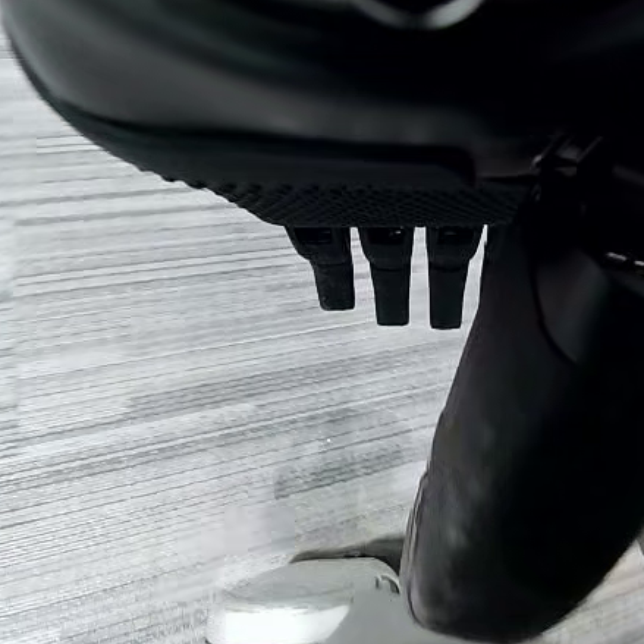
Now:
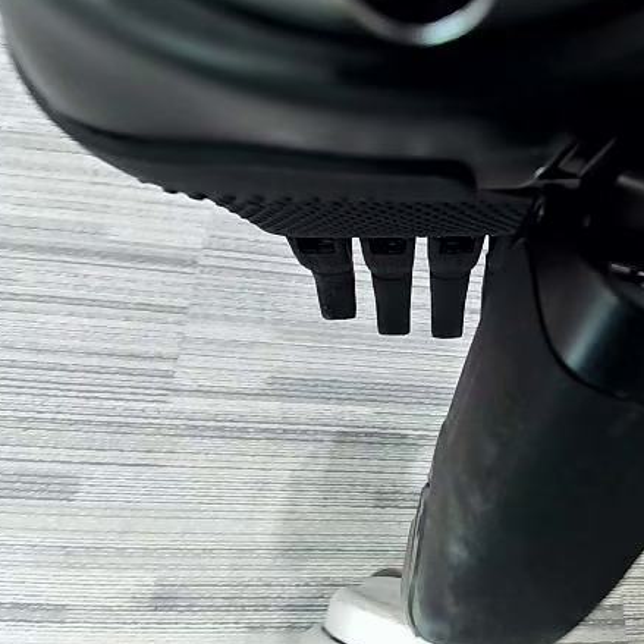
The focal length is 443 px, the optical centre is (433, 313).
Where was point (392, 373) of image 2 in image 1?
[268, 359]
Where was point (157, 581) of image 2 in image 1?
[62, 634]
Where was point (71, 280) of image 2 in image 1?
out of view
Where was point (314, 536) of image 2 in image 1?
[221, 540]
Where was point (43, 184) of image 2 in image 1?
out of view
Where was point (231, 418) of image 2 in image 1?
[97, 452]
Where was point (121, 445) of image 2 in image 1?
out of view
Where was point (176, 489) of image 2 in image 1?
[56, 539]
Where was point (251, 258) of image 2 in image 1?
[76, 276]
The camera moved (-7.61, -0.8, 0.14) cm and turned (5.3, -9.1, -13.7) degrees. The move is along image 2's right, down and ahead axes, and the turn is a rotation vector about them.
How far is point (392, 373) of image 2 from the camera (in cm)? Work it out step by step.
Match in image 1: (268, 359)
Lens distortion: small
Without the rotation = (268, 359) rotated by (-5.3, 9.1, 13.7) degrees = (332, 367)
Shift in x = 332 - 392 = -60 px
Pixels from centre = 332 - 433 = -101 px
Depth = (focal length × move right - pixels from centre × move ahead) / shift = (443 × (-7.61) - (-101) × 0.14) / (-60) = (-3371.23 - (-14.14)) / (-60) = -3357.09 / (-60) = 56.0 cm
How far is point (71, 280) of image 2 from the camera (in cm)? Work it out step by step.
Match in image 1: out of view, so can't triangulate
Depth ≈ 54.8 cm
